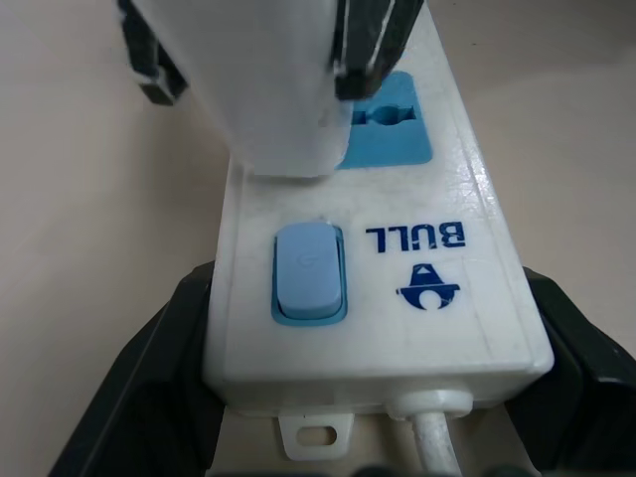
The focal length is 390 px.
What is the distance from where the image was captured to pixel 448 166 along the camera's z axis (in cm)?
8.3

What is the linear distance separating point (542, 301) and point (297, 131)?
5.4 centimetres

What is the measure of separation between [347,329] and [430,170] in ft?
0.13

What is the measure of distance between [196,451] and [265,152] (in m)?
0.05

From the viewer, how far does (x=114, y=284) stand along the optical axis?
11.1cm

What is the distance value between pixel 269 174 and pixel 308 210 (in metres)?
0.01

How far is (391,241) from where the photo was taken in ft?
0.24

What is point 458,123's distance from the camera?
9.0cm

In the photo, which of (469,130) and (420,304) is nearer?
(420,304)

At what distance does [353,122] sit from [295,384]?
6.2 cm

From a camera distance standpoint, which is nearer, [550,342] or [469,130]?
[550,342]

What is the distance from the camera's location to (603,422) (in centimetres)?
6.0

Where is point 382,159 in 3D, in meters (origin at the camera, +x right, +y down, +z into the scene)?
(0.014, -0.017, 0.085)

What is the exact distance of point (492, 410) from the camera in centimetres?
8.7

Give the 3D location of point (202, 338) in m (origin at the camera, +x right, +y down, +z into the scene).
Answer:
(-0.020, 0.018, 0.069)

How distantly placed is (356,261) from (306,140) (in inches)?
0.91

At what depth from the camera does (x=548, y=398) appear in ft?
0.21

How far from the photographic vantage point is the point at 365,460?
8.4cm

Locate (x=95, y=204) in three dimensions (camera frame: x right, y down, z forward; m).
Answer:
(-0.072, -0.011, 0.126)

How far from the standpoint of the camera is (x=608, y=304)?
0.10 meters
